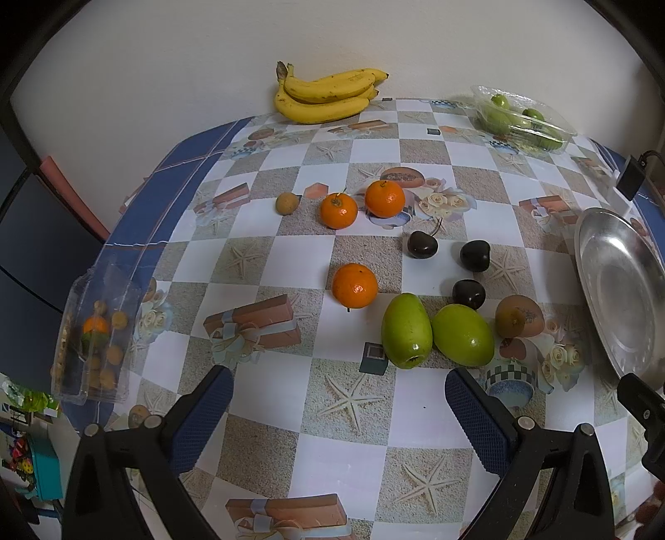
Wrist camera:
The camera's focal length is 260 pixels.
Horizontal direction for moving the small tan round fruit seen at (287, 201) to the green fruit seen at (405, 327)? (left/right)
Answer: right
versus the green fruit seen at (405, 327), is the small tan round fruit seen at (287, 201) farther or closer in camera depth?
Answer: farther
Which direction in the image, down or up, should the green fruit seen at (405, 327) be moved toward the small tan round fruit seen at (287, 201)?
Answer: up
With fingers that open to 2 cm, is the green fruit seen at (405, 327) too wide for the gripper to close around it?
Answer: yes
